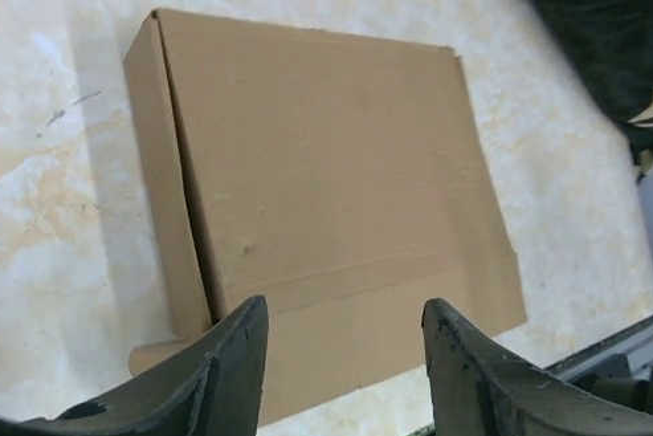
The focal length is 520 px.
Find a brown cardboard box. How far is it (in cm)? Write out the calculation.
Location: (317, 157)
Endpoints: (268, 25), (370, 383)
Size in pixels = √((370 - 268)² + (383 - 25)²) = 372 px
Real size ≈ 23.2 cm
Depth = focal length × real size / size in pixels = 520 × 23.2 / 372 = 32.4 cm
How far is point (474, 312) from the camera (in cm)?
38.2
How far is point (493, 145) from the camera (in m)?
0.55
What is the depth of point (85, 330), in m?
0.29
